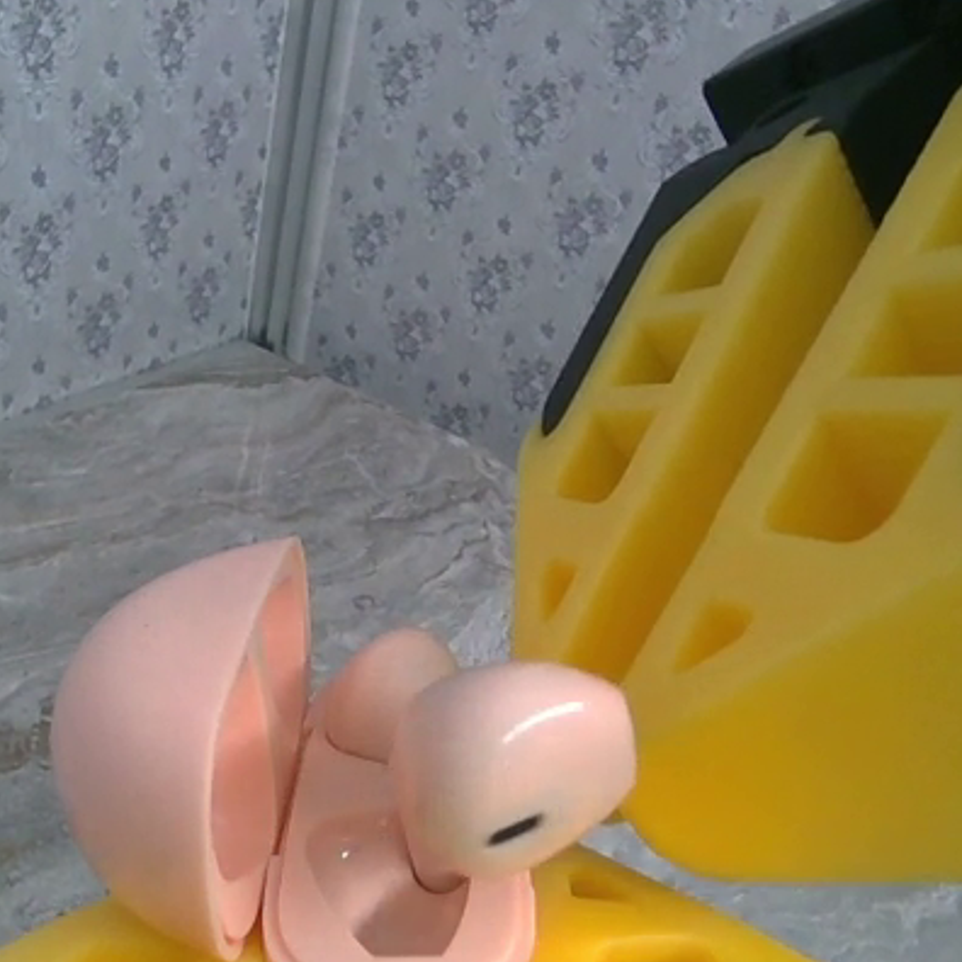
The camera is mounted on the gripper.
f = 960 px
Keeping the metal corner post seen at [317, 159] where it is, which way must the raised earbud seen at [511, 773] be moved to reach it, right or left? Left.
Toward the raised earbud seen at [511, 773], how far does the pink charging case seen at [377, 946] need to go in each camera direction: left/right, up/down, forward/back? 0.8cm to the right, 1.5cm up, 0.9cm back.
Which is it for the metal corner post seen at [317, 159] to reach the raised earbud seen at [511, 773]: farther from the camera, or closer to it? Closer.
